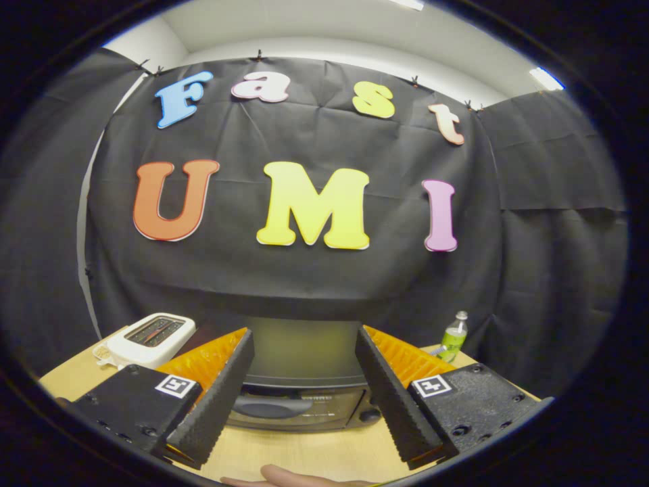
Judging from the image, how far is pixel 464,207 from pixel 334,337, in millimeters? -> Around 809 mm.
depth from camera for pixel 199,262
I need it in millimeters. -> Close to 582 mm.
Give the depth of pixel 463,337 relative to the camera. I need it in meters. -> Around 0.415 m.
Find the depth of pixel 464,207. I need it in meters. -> I'd estimate 0.801 m.
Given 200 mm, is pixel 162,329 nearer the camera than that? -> No
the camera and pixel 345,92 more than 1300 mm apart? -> No
